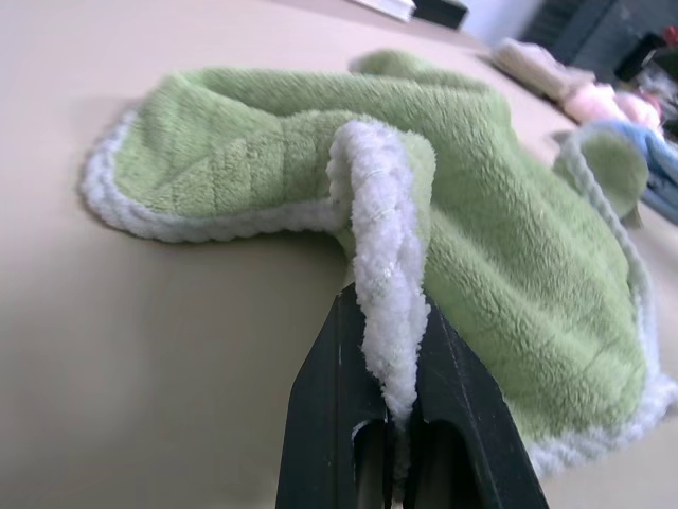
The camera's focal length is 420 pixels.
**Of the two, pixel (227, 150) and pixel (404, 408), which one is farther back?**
Pixel (227, 150).

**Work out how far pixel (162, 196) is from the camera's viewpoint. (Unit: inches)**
About 5.1 in.

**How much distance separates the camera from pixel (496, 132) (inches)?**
About 4.9 in.

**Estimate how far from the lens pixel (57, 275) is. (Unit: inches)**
About 4.5 in.

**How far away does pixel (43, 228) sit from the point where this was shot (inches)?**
About 4.8 in.

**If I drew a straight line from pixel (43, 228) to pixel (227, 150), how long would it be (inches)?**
About 2.3 in.

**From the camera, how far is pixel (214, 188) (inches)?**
About 5.0 in.

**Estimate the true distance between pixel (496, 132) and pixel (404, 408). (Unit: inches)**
About 3.7 in.

